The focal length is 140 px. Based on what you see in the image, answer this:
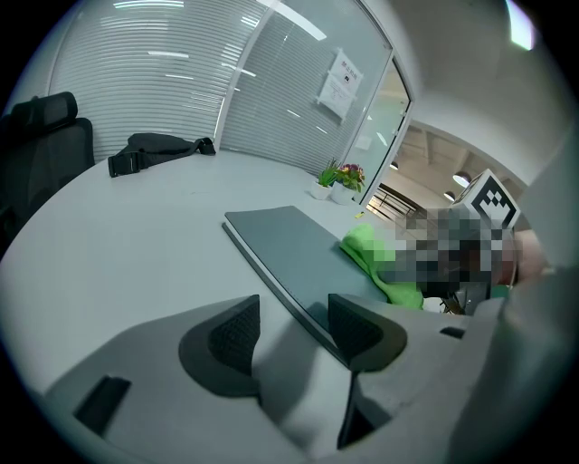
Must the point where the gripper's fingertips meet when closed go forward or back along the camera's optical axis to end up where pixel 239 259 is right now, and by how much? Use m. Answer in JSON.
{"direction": "forward", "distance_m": 0.025}

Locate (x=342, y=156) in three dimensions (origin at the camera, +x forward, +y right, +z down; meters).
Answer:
(1.150, 0.486, -0.683)

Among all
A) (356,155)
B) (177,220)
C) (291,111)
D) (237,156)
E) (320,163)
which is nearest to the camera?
(177,220)

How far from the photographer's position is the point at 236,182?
310 mm

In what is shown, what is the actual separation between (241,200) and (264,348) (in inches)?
8.94

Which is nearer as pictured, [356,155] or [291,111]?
[291,111]

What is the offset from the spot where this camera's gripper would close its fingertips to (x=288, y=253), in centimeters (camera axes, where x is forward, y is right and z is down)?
(4.0, -1.1, -2.6)

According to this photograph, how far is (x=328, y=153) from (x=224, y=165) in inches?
37.25

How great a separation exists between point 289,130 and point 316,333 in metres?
0.999

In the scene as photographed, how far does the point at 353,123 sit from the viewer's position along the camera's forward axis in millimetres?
960

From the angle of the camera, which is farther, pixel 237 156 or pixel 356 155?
pixel 356 155

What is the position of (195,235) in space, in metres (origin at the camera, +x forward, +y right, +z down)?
(0.138, -0.109, 0.007)

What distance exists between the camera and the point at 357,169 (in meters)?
0.418

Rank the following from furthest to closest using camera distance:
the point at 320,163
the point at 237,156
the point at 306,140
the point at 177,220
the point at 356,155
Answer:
the point at 356,155
the point at 320,163
the point at 306,140
the point at 237,156
the point at 177,220

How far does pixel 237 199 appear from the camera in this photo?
24.0 centimetres

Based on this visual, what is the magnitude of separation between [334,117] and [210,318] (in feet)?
4.122

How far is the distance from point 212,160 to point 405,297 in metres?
0.609

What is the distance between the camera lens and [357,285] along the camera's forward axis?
0.466 ft

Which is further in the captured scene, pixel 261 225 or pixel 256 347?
pixel 261 225

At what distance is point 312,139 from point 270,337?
1116 millimetres

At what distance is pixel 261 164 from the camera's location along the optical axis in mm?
604

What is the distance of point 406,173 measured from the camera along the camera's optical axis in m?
2.713

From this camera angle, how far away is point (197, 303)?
0.276 feet

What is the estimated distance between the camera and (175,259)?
0.340 ft

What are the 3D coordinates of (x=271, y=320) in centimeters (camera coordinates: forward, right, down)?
(9.4, -1.5, 7.2)

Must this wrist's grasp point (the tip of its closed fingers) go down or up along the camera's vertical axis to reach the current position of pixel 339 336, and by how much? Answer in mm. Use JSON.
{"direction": "down", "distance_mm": 34}

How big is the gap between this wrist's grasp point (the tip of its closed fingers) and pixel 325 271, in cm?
4.7
